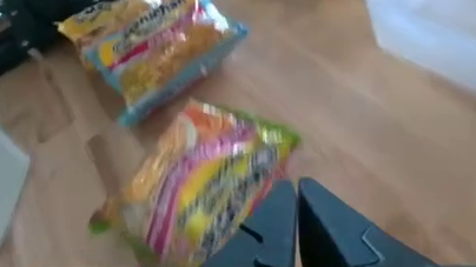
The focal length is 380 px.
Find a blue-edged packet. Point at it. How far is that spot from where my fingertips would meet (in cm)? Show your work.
Where the fingertips would meet: pixel (297, 193), depth ~ 10.9 cm
Blue-edged packet: pixel (152, 58), depth ~ 36.0 cm
Ahead = object depth - fingertip depth = 36.0 - 10.9 = 25.1 cm
Right of the fingertips ~ -11.2 cm
Down from the fingertips ~ -8.4 cm
Distance = sqrt(ahead**2 + right**2 + down**2) = sqrt(25.1**2 + (-11.2)**2 + (-8.4)**2) = 28.7 cm
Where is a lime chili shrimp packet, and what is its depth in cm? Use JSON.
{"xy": [210, 172], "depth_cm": 27.6}
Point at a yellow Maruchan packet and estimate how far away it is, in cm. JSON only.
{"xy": [103, 19], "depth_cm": 45.1}
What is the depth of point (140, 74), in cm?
35.7
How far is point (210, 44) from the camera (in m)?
0.36
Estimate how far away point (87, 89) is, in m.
0.43
